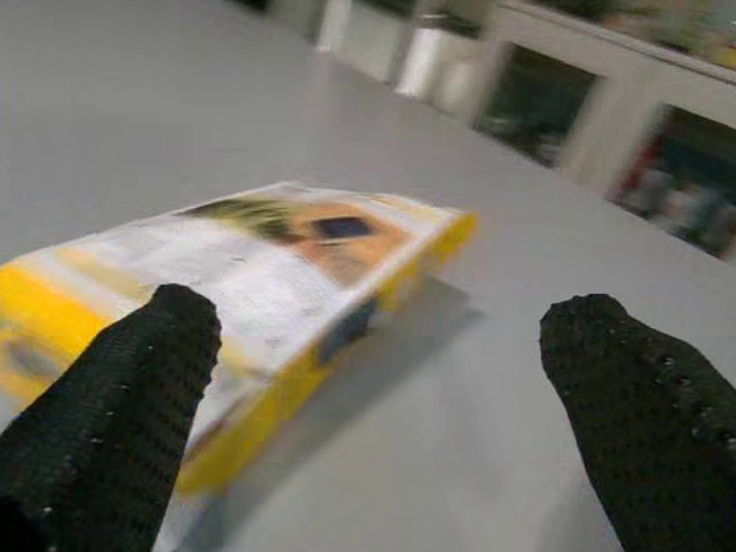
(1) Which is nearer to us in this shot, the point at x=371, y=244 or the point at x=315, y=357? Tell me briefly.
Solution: The point at x=315, y=357 is closer.
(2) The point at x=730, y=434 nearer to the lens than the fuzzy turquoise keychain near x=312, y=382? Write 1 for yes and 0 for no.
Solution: I can't tell, because I don't see any fuzzy turquoise keychain.
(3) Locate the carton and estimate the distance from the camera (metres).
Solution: x=245, y=287, 0.176 m
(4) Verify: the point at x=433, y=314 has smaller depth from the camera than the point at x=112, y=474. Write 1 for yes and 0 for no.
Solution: 0
